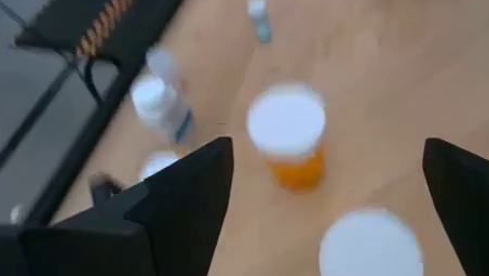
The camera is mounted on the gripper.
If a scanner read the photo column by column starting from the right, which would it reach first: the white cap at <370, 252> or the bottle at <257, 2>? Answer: the white cap
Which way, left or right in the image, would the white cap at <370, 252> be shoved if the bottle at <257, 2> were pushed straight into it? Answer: right
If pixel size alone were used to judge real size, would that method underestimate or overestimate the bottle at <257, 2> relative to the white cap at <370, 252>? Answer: underestimate
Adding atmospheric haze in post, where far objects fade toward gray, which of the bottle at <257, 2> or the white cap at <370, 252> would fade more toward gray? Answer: the bottle
